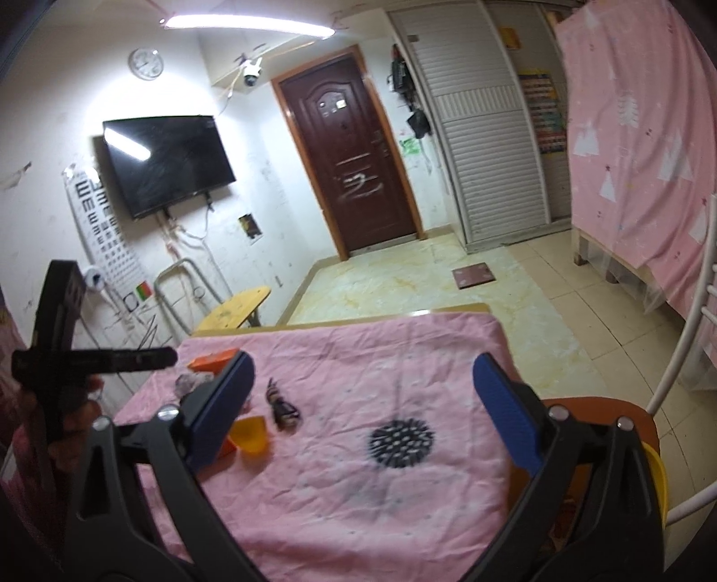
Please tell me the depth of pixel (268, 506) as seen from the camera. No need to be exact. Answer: 16 cm
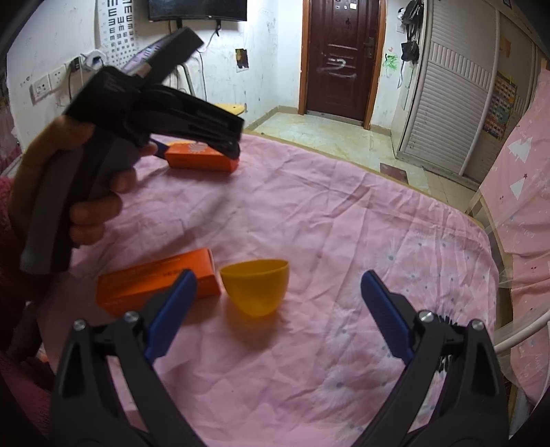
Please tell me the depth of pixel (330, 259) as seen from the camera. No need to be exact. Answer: 16 cm
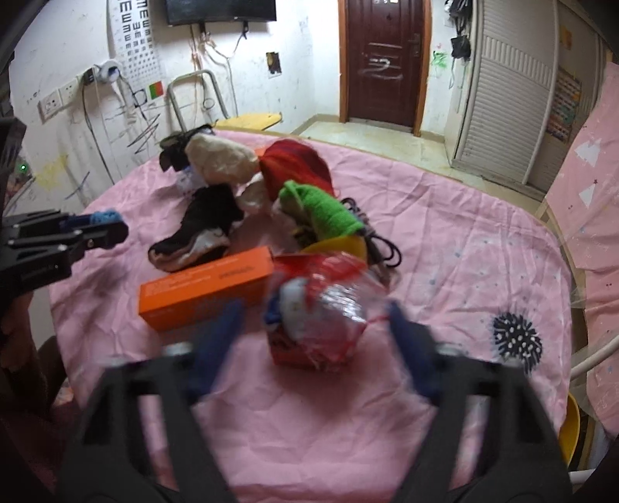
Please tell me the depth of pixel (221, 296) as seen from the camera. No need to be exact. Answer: 13 cm
